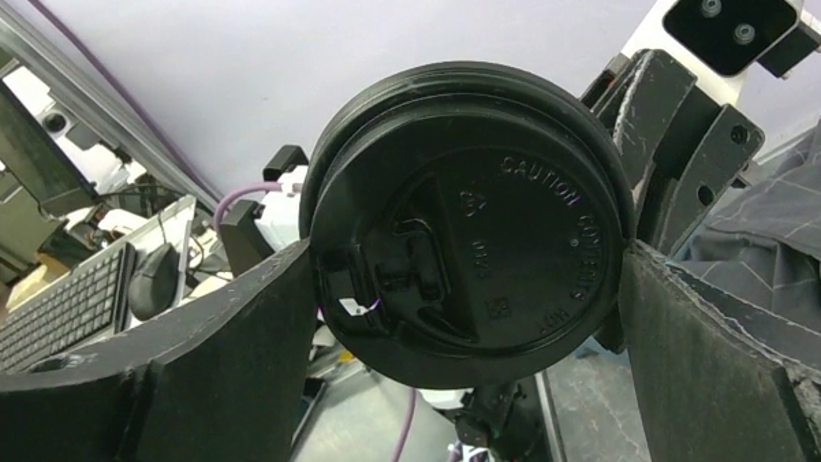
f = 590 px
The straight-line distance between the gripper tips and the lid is 0.7 inches.
